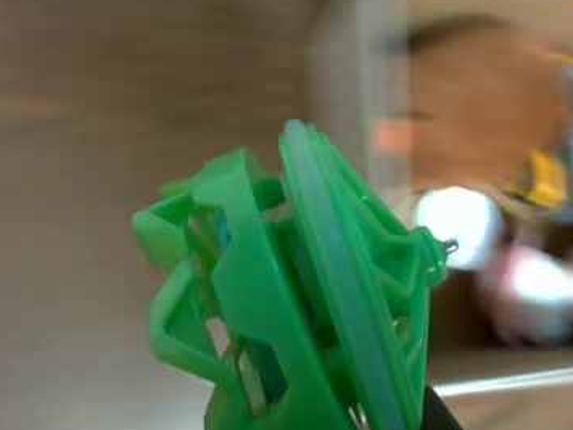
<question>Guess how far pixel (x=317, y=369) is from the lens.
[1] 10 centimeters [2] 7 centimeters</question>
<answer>2</answer>
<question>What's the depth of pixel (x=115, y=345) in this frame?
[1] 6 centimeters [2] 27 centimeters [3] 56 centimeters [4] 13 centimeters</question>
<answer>2</answer>
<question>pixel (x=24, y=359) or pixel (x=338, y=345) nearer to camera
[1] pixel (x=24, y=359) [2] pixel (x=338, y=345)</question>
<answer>2</answer>
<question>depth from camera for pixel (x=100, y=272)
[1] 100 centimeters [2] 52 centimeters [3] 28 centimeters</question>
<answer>3</answer>
